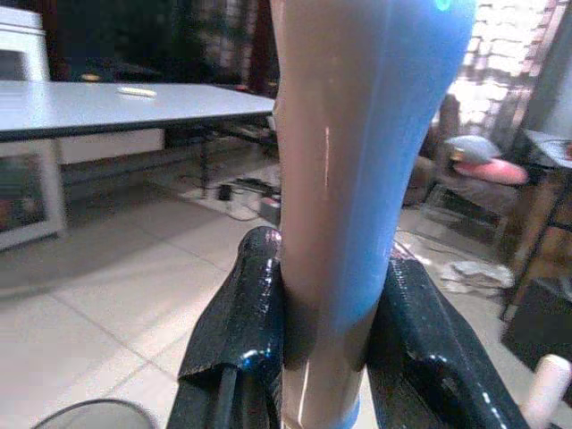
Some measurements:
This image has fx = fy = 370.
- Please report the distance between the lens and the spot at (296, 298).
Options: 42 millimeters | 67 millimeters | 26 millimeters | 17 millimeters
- 67 millimeters
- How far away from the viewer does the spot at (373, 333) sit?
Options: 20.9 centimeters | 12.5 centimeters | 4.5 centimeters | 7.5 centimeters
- 7.5 centimeters
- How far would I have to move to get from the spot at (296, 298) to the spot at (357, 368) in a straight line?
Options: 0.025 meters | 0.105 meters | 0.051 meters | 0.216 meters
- 0.025 meters
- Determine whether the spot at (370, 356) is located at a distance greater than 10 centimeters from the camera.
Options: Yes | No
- No
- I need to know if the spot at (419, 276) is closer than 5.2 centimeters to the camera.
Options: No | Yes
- No
